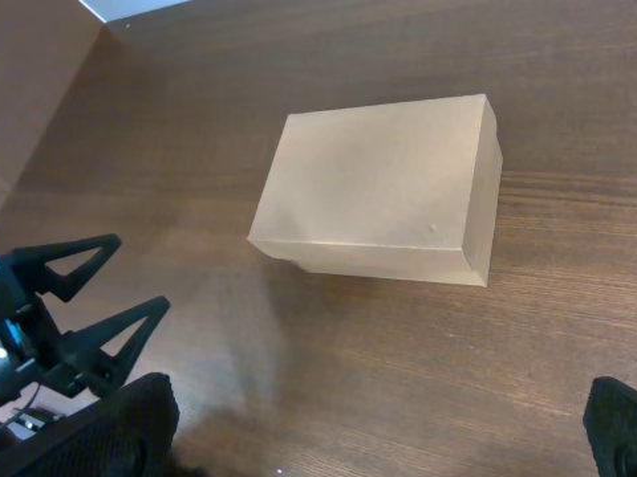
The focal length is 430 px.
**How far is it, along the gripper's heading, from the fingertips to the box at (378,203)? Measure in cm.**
~25.2 cm

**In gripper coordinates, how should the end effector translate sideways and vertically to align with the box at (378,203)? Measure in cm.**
0.4 cm left; 4.7 cm down

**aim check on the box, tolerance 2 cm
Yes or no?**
no

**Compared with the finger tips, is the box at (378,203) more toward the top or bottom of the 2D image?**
top

